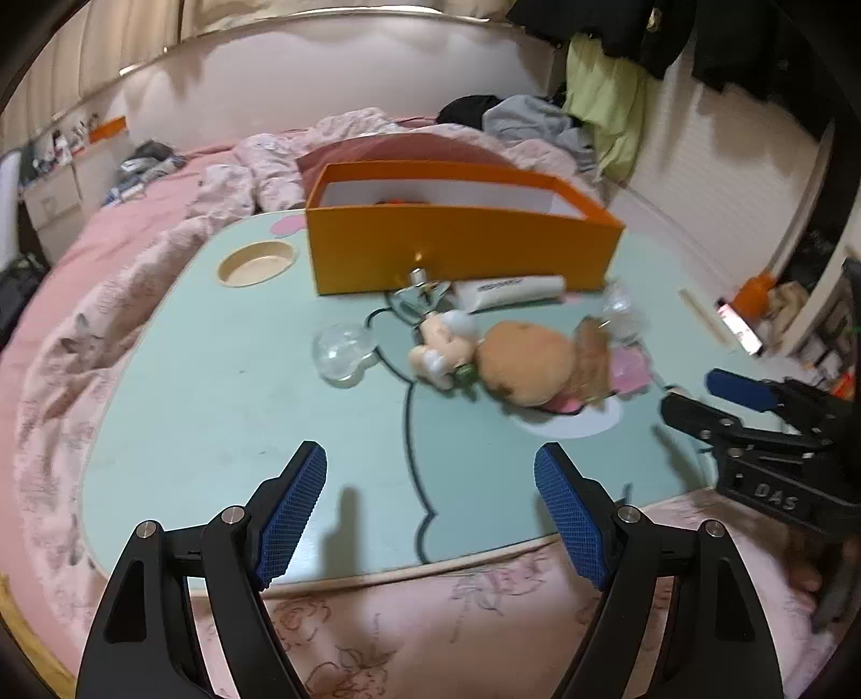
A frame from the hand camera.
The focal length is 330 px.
Grasp planning: width of the tan plush at (524, 360) in m? A rough figure will do. Answer: 0.05 meters.
depth of the orange box at (458, 219)
Give it in m. A rough figure will do. Answer: 0.20 meters.
How far is the white tube at (477, 294) located from the tan plush at (524, 360) in m? A rough figure will do. Answer: 0.08 meters.
